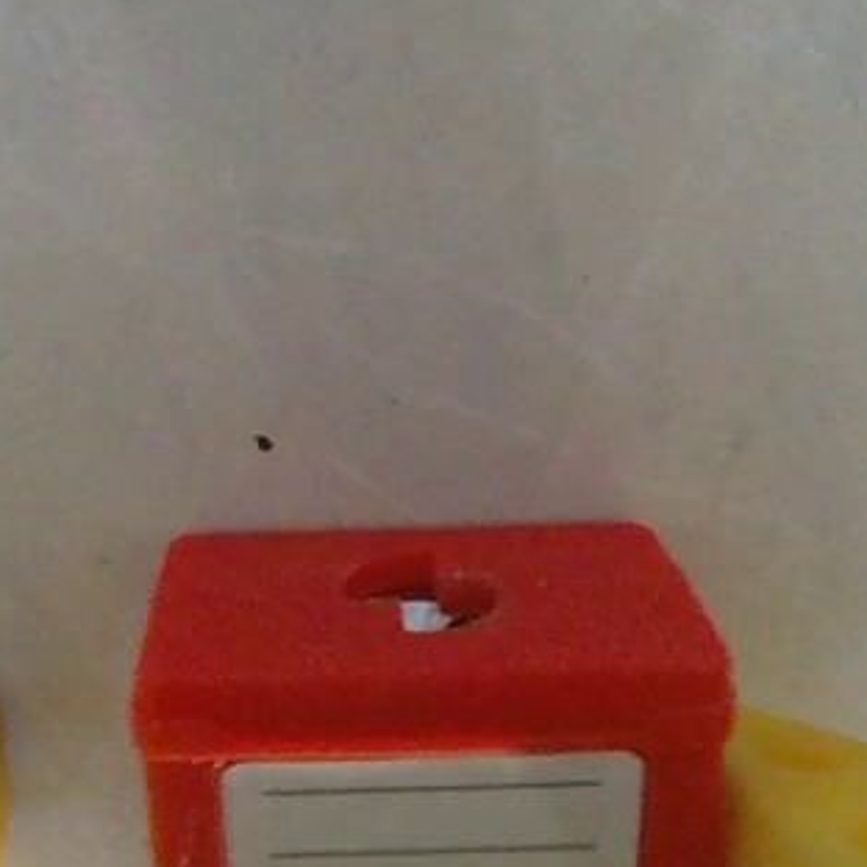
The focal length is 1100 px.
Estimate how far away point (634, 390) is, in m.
0.08
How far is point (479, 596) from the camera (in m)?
0.08
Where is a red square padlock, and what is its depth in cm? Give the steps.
Location: (432, 746)
Endpoints: (145, 766), (721, 766)
Apparent size = 721 - 145 = 576 px
Real size ≈ 3.6 cm
Distance = focal length × real size / apparent size = 1100 × 3.6 / 576 = 6.9 cm
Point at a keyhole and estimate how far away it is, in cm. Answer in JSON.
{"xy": [432, 598], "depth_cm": 8.1}
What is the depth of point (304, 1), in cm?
7.5
